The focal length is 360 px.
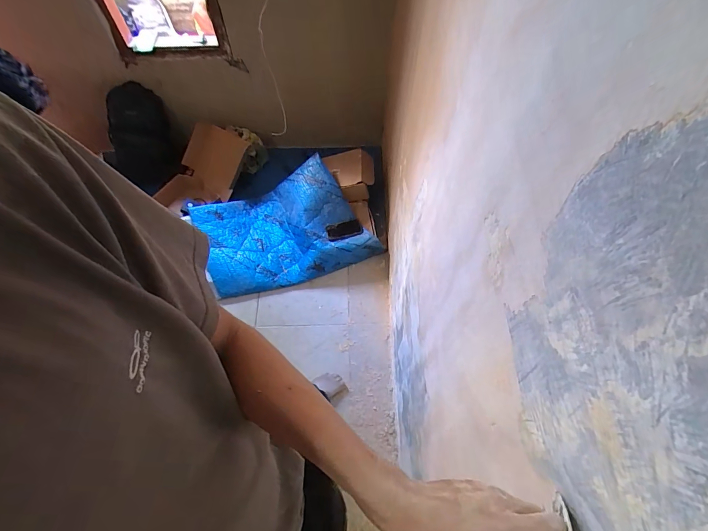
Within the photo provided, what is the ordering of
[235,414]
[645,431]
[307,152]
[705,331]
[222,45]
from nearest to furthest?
[705,331], [645,431], [235,414], [222,45], [307,152]

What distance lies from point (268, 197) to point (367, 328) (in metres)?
0.820

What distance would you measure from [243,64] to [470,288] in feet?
5.677

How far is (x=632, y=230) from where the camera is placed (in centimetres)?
23.4

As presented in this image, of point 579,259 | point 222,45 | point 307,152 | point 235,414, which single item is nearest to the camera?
point 579,259

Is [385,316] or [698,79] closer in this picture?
[698,79]

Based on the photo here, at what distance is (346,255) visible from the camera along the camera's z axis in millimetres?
1594

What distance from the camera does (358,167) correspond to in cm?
171.8

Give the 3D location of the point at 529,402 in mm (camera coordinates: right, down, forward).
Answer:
(179, 140, 363)

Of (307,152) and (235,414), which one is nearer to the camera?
(235,414)

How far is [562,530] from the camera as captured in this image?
0.261 metres

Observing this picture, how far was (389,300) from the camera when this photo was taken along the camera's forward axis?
1566mm

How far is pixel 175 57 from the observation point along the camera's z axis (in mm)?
1798

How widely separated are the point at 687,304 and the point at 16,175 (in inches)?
14.44

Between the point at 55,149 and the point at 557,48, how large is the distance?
40.2 centimetres

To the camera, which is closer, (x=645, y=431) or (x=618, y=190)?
(x=645, y=431)

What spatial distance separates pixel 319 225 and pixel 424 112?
655mm

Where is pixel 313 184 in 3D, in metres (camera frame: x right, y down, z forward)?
(-0.192, -0.383, 1.674)

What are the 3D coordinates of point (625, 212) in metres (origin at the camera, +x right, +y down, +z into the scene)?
(0.183, -0.036, 0.239)

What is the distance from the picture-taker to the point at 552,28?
332mm

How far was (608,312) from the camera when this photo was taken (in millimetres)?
254

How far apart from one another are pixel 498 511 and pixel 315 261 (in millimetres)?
1372

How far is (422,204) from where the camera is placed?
904 millimetres
